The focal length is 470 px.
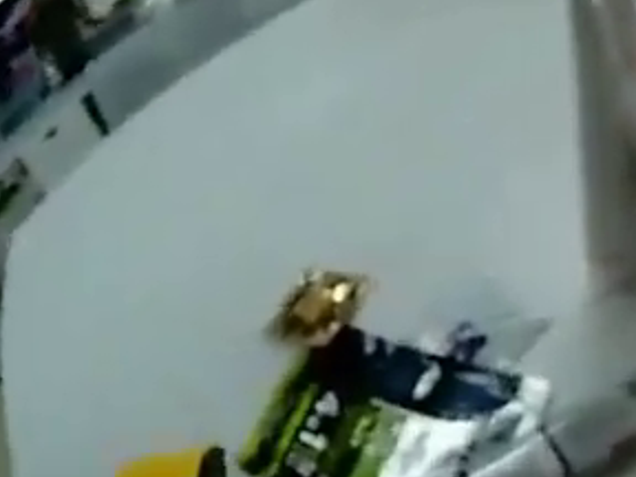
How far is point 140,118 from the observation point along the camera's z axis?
0.930 m

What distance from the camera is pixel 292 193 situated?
44.3 centimetres

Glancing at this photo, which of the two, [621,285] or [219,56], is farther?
[219,56]

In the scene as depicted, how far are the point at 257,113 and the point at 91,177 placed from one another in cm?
39.1

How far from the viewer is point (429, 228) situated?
332 millimetres

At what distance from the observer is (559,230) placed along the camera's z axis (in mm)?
277

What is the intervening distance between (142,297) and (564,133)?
1.367ft

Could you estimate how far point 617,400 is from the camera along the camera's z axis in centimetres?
16.2

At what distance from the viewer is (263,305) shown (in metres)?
0.354

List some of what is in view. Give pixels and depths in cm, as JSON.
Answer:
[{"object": "small crumpled gold wrapper", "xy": [319, 299], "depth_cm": 33.1}, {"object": "sachets", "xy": [367, 447], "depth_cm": 23.4}, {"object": "tall tube", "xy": [610, 126], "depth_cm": 15.6}]

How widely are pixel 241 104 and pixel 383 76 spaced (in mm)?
235

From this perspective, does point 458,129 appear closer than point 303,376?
No

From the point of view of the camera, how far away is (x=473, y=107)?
0.424 meters

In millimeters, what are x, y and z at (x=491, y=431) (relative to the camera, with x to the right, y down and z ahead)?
(82, 98, 208)

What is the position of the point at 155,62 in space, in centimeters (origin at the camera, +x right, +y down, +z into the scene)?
(-47.4, -45.9, 117.1)

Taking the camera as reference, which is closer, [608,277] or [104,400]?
[608,277]

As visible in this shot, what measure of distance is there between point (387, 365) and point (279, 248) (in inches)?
6.33

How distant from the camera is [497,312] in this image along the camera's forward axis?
0.257m
